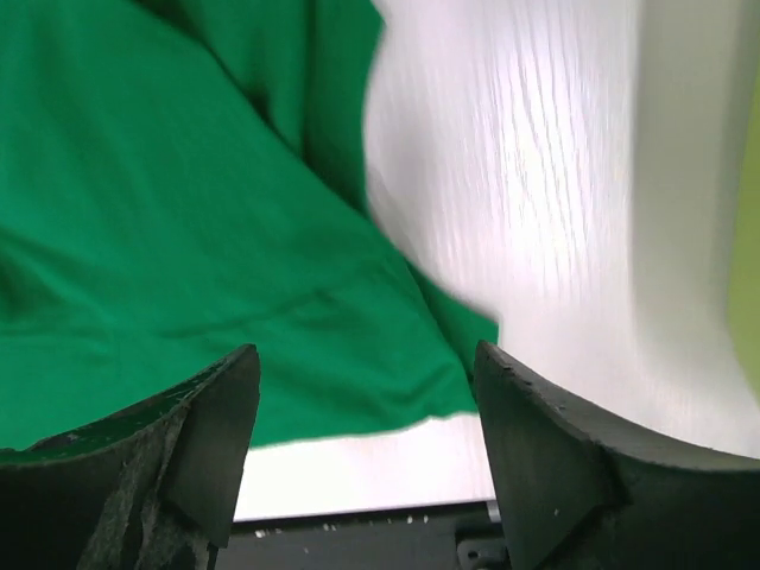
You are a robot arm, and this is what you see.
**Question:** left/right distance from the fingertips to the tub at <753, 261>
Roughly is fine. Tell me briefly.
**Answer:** Something like 7 inches right.

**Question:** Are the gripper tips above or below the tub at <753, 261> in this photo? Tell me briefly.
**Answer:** In the photo, the gripper tips are below the tub at <753, 261>.

